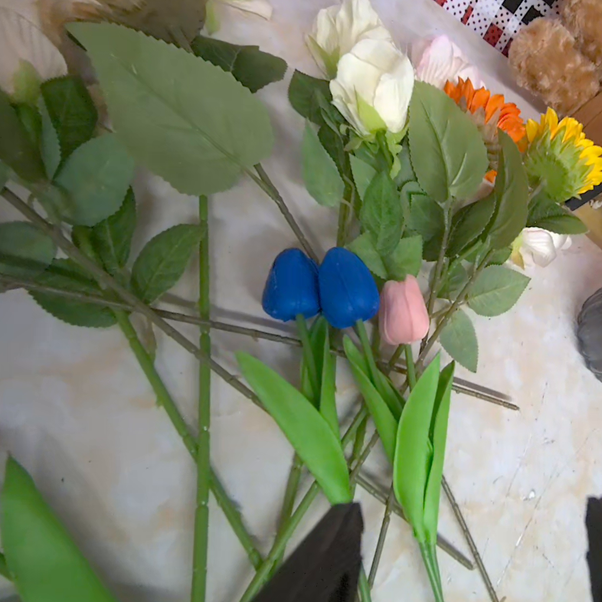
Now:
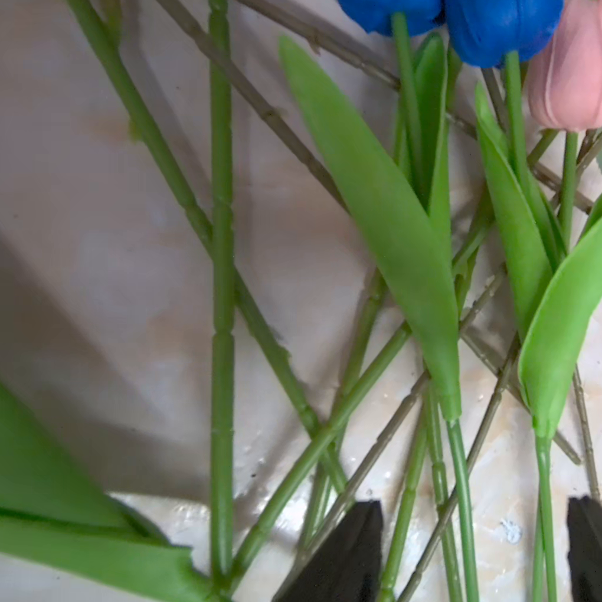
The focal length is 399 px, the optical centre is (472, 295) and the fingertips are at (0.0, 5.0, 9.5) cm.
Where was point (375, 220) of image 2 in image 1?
[288, 423]
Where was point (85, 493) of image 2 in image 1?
out of view
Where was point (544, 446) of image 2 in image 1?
[428, 551]
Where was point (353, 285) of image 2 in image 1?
[284, 462]
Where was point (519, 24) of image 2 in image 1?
[355, 311]
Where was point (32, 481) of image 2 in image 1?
out of view
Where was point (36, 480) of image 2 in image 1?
out of view
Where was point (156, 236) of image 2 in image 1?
[163, 456]
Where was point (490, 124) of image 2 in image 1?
[353, 354]
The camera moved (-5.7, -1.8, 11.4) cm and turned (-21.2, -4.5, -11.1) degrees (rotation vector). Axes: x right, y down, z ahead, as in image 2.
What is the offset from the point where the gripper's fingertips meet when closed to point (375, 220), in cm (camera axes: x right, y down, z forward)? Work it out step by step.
Same point in image 1: (288, 423)
Lens distortion: small
With the camera's turn undone = (288, 423) rotated by (21.2, 4.5, 11.1) degrees = (324, 238)
Parallax in x = 324 - 375 = -51 px
Pixels from centre = 324 - 472 = -148 px
Depth = (focal length * move right - pixels from centre * move ahead) / parallax = (399 * (-5.7) - (-148) * 11.4) / (-51) = (-2274.3 - (-1687.2)) / (-51) = -587.1 / (-51) = 11.5 cm
Right of the camera = (x - centre x) * depth / focal length = (375 - 472) * 11.5 / 399 = -2.8 cm
Down from the camera = (y - centre y) * depth / focal length = (220 - 295) * 11.5 / 399 = -2.2 cm
From the fingertips = (right, down, depth) - fingertips = (-2.8, -2.2, 11.5) - (0.0, 5.0, 9.5) = (-2.8, -7.2, 2.0) cm
Is that point where the fingertips would close? no
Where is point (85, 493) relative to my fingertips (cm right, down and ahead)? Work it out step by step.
Same point in image 1: out of view, so can't triangulate
Depth ~ 9.6 cm
Right of the camera ~ -9.4 cm
Down from the camera ~ 4.5 cm
From the fingertips = (right, down, depth) - fingertips = (-9.4, 4.5, 9.6) - (0.0, 5.0, 9.5) = (-9.4, -0.5, 0.1) cm
Is that point where the fingertips would close? no
